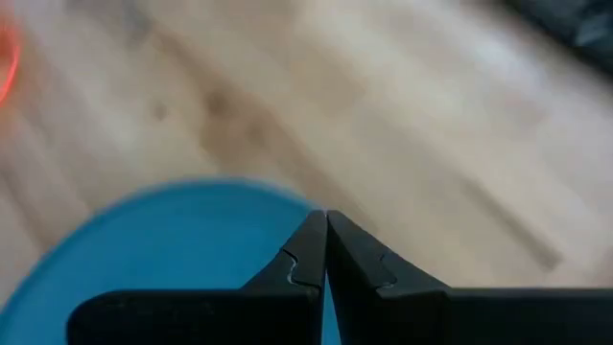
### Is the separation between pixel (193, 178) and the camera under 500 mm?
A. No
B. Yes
B. Yes

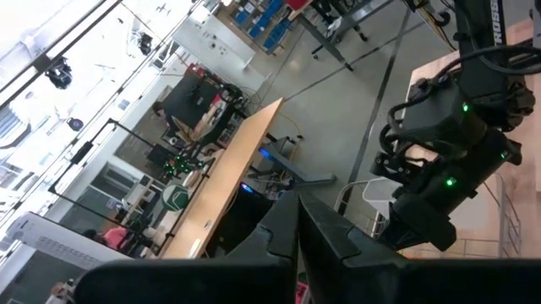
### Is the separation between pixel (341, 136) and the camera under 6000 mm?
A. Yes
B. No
A. Yes

